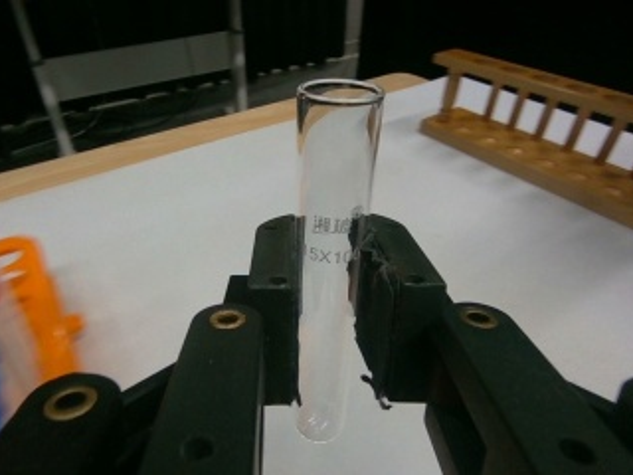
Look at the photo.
| depth to pixel (119, 78) | 1576 millimetres. |
| camera depth of pixel (165, 24) | 1791 millimetres. |
| depth of pixel (252, 194) | 376 millimetres. |
| range to pixel (275, 396) | 84 millimetres. |
| pixel (147, 171) z distance from camera | 398 millimetres. |
